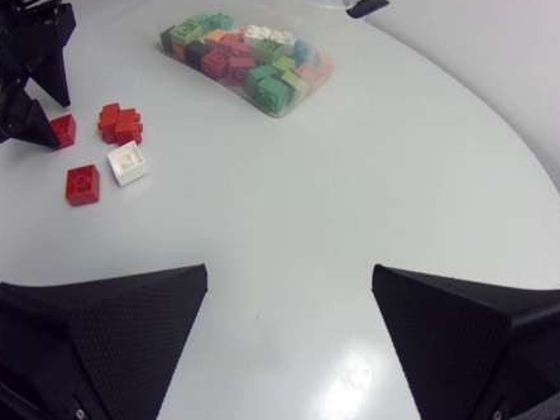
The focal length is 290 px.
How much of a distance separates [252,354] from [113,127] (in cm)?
25.6

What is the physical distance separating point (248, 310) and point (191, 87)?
0.27 metres

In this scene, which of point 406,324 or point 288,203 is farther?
point 288,203

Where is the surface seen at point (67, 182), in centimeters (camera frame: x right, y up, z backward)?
(-20.9, 2.4, -22.5)

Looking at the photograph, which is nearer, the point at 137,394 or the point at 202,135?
the point at 137,394

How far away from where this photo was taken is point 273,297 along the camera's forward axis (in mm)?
240

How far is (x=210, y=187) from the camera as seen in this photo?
0.903 ft

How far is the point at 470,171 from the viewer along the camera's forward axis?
36.6cm

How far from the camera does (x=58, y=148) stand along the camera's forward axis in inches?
10.18

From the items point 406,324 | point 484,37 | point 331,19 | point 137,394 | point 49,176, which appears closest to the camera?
point 137,394

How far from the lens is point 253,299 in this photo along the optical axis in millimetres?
236

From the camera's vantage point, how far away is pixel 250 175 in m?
0.29

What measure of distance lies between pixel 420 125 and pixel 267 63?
0.834 feet

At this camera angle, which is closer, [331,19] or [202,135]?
[331,19]

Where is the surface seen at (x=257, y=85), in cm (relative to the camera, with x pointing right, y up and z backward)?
(-2.7, 14.0, -30.3)

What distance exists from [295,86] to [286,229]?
0.487 ft

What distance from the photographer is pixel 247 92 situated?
322 mm

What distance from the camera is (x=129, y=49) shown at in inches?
13.80

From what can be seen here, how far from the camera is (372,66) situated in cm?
43.3

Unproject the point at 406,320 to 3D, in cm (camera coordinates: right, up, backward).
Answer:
(3.9, -3.5, -7.9)

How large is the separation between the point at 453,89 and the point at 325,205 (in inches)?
16.90

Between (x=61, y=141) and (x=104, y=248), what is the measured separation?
14.5 cm

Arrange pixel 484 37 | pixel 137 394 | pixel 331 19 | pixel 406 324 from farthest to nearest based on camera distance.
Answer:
pixel 484 37, pixel 331 19, pixel 406 324, pixel 137 394
